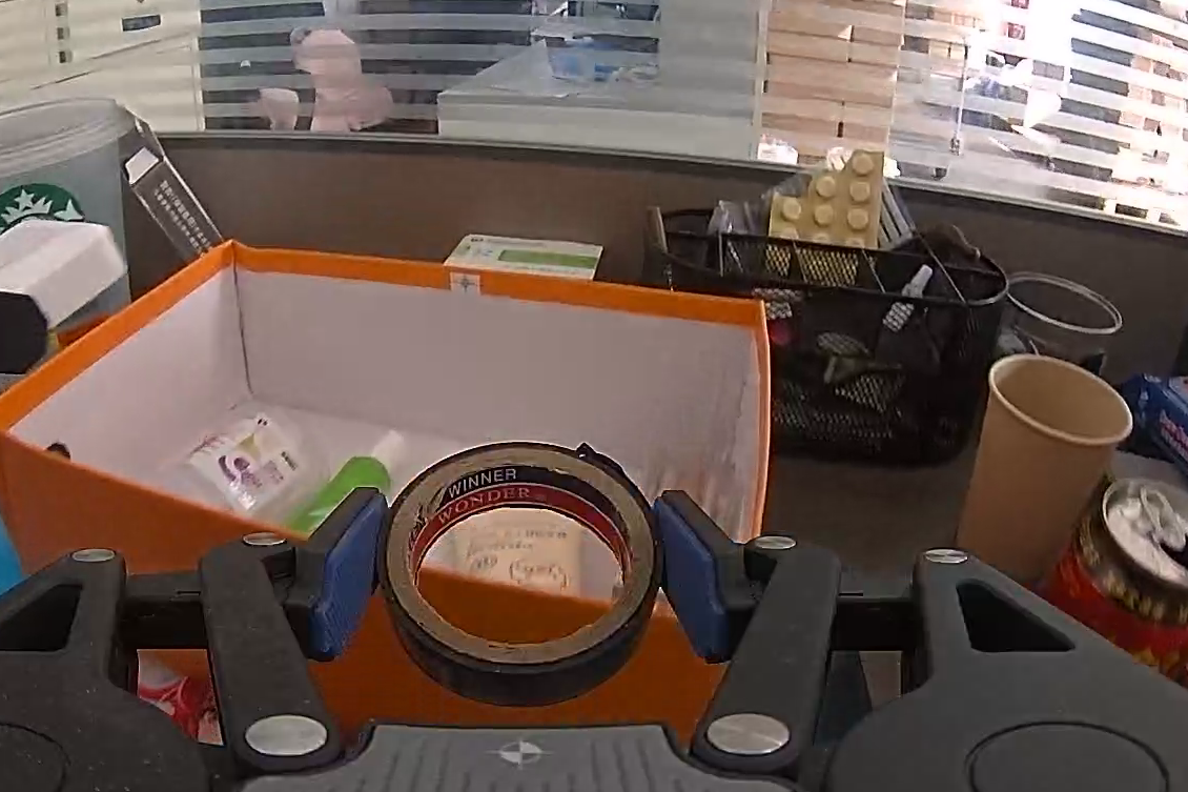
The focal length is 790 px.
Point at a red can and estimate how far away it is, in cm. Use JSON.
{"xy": [1148, 559], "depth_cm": 17.2}
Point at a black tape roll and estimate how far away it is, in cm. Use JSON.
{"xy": [470, 483], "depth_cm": 13.8}
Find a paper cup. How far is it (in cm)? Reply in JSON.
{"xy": [1019, 530], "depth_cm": 30.2}
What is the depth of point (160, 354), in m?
0.374
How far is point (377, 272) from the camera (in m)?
0.397
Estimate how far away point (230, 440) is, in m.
0.344
